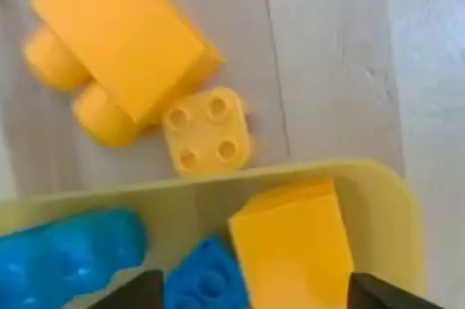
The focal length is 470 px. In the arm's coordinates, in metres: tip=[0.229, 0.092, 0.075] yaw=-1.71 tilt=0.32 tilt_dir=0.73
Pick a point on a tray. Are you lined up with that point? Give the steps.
Tray: at (403, 223)
Spot straight below the gripper: (277, 255)
Error right in the picture ≈ 0.043 m
Error up in the picture ≈ 0.001 m
Picture right, in the arm's axes = (cos(yaw), sin(yaw)) = (cos(-1.71), sin(-1.71)) = (-0.139, -0.990)
Picture up, in the arm's axes = (-sin(yaw), cos(yaw)) = (0.990, -0.139)
Move = error right · picture right + error up · picture up = 0.043 · (-0.139, -0.990) + 0.001 · (0.990, -0.139) = (-0.005, -0.043) m
Goal = tip + move = (0.229, 0.092) + (-0.005, -0.043) = (0.224, 0.049) m
Length of the move = √((-0.005)² + (-0.043)²) = 0.043 m
Lined up (within 0.02 m)? 0.043 ≥ 0.02, so no
